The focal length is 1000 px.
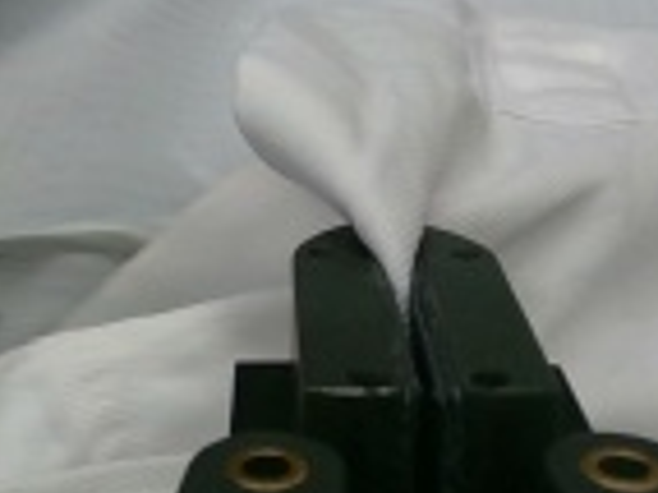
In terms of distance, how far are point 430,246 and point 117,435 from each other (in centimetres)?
5.0

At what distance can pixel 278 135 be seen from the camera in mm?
133

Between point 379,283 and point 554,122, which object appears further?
point 554,122

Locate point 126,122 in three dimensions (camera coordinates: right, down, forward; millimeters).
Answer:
(-54, -33, 265)

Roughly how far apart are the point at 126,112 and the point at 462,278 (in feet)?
0.615

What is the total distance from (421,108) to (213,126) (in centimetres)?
13.0

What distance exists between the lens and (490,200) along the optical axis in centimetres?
14.3

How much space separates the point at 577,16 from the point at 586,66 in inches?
5.12

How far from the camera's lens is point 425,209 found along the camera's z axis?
0.431ft

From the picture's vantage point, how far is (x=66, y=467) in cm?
13.1

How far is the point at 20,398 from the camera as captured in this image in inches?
5.25

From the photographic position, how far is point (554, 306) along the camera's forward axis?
150 mm

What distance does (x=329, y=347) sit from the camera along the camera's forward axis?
3.41 inches

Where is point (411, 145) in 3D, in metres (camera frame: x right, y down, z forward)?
(0.011, -0.013, 0.133)

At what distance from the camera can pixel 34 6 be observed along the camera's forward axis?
0.999 feet

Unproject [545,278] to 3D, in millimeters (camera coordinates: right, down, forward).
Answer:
(32, 5, 149)

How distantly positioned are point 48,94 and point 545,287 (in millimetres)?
173

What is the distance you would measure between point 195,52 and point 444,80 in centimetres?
14.6

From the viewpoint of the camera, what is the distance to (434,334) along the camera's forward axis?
0.292 ft
